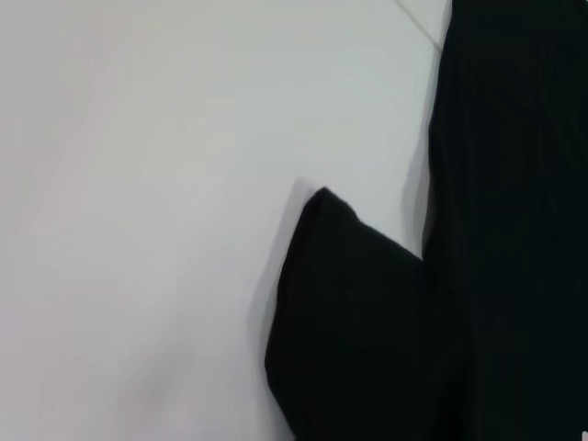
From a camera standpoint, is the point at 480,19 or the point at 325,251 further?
the point at 480,19

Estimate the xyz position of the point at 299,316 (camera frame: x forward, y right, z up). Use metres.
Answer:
(0.221, 0.005, -0.037)

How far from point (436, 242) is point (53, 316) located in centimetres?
19.8

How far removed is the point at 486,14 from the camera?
15.85 inches

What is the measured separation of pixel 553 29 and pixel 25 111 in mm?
453

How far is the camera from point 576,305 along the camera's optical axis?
1.225 ft

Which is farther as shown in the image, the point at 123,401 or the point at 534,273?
the point at 534,273

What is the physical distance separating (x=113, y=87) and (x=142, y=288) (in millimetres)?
71

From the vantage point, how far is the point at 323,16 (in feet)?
0.940

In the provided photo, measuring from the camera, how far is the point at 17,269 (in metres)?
0.160

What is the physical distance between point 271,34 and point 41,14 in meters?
0.103

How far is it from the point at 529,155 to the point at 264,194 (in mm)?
243

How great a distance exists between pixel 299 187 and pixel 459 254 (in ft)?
0.356

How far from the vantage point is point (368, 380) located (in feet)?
0.767

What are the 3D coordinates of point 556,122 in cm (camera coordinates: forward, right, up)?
(43.7, 20.7, 7.8)

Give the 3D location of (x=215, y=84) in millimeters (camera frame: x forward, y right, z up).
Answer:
(227, -29, 56)

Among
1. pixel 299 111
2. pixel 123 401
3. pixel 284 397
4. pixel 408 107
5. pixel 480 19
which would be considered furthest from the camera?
pixel 480 19

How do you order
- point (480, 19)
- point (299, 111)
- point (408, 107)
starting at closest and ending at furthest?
1. point (299, 111)
2. point (408, 107)
3. point (480, 19)

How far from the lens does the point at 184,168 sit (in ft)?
0.676

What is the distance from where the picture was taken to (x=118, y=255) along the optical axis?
0.181m

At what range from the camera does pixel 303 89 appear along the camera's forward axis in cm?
26.2

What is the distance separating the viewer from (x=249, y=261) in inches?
8.43

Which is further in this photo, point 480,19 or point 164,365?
point 480,19
